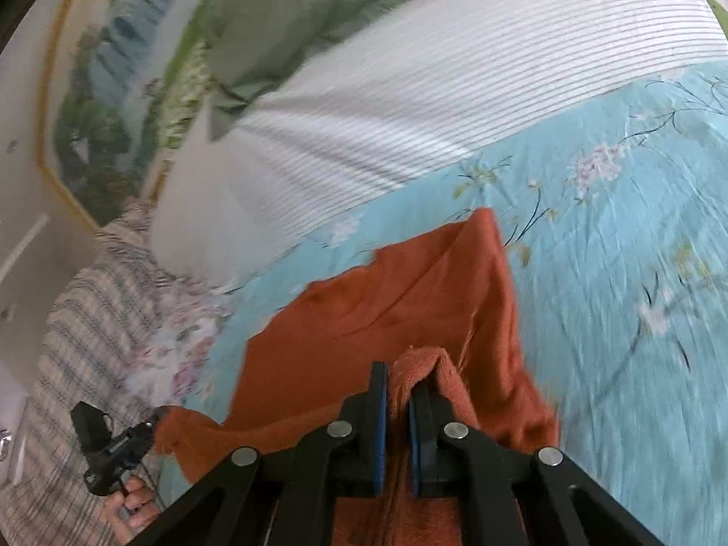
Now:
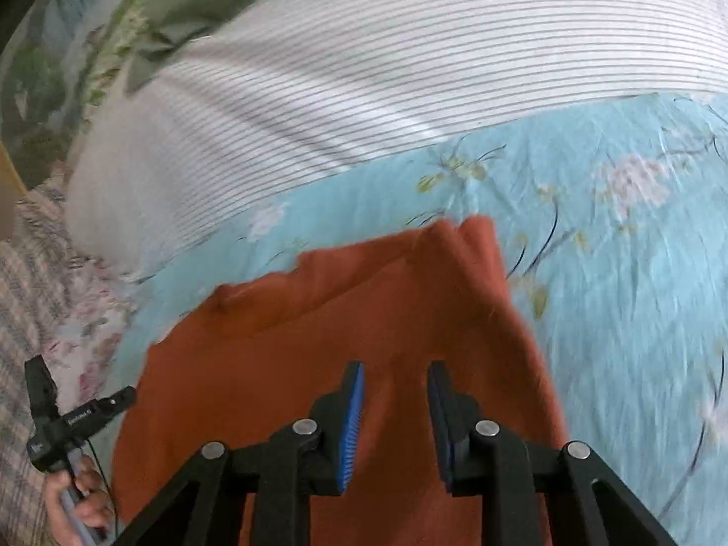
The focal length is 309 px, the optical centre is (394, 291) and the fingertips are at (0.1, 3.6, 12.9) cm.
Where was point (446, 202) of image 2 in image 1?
[471, 202]
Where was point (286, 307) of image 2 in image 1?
[368, 291]
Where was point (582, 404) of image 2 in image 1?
[552, 313]
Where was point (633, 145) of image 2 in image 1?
[603, 136]
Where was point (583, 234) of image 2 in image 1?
[554, 210]
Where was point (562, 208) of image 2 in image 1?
[543, 195]
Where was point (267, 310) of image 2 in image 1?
[354, 295]
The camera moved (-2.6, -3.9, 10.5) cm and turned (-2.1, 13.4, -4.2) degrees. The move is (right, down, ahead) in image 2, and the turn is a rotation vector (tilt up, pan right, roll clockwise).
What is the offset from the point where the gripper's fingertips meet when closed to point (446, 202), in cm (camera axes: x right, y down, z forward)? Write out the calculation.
In image 1: (471, 202)
Lens distortion: too large to triangulate
Depth ~ 24.4 cm
Right of the camera ~ 4.2 cm
Down from the camera ~ -7.3 cm
From the fingertips = (right, down, depth) - fingertips = (4.2, -7.3, 24.4) - (0.1, 3.6, 12.9) = (4.1, -10.9, 11.5) cm
Would the fingertips close on that exact spot? no
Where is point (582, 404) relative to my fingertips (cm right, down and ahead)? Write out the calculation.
In image 1: (552, 313)
Lens distortion: too large to triangulate
Depth ~ 11.9 cm
Right of the camera ~ 8.9 cm
Down from the camera ~ 5.4 cm
From the fingertips = (right, down, depth) - fingertips = (8.9, 5.4, 11.9) - (0.1, 3.6, 12.9) = (8.8, 1.8, -1.0) cm
Would the fingertips close on that exact spot? no
